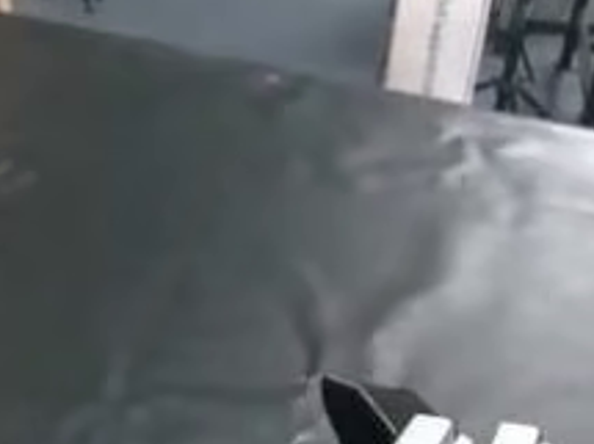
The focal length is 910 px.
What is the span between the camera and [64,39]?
0.64 m

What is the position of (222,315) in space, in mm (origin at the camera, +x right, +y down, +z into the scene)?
(-32, 38, 377)

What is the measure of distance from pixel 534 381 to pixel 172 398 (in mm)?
140

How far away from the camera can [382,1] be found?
3890 millimetres

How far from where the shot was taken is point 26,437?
0.30 meters

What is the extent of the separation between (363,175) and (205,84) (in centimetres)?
14.4

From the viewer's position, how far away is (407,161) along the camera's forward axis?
1.739 ft

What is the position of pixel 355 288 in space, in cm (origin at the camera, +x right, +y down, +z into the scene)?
(2.3, 2.8, 40.9)

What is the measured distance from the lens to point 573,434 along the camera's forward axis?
1.142ft

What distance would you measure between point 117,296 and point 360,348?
0.10m

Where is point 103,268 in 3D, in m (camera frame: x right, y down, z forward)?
(-0.085, 0.021, 0.392)

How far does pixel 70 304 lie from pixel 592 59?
2.98 meters

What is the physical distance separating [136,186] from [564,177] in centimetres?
23.7

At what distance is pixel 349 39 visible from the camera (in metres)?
3.40

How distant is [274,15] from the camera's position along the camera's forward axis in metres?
3.54

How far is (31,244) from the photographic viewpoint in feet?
1.32

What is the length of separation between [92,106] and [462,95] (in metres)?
0.80

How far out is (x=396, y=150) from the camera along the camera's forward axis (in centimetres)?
53.9
